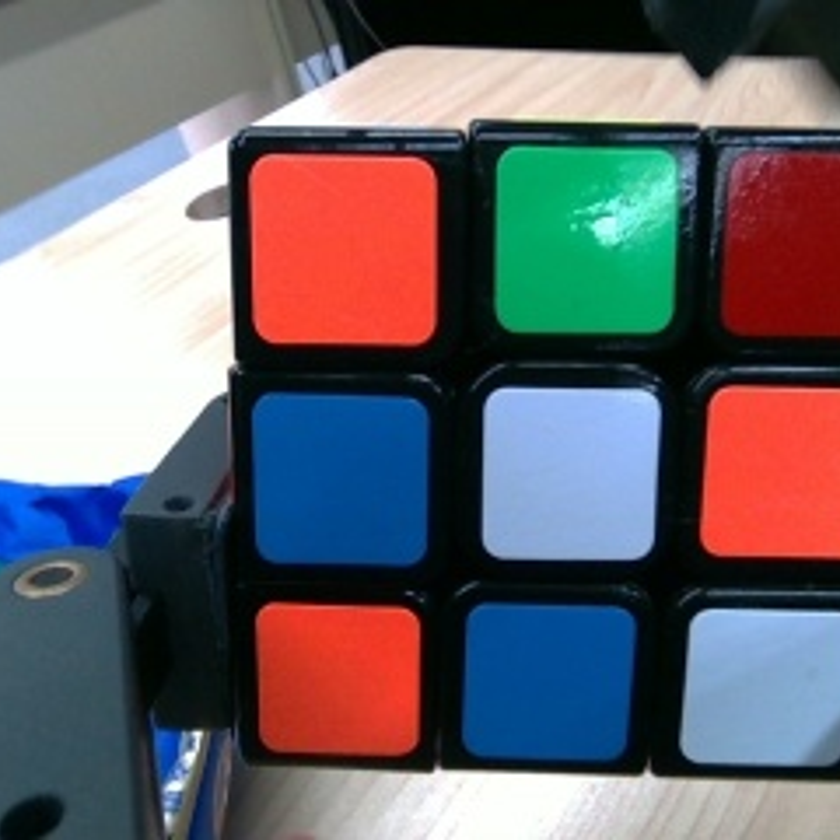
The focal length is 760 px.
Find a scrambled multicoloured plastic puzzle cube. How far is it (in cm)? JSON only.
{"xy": [572, 316], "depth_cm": 6.9}
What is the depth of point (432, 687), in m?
0.075
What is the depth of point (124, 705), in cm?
5.3
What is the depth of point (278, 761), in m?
0.077
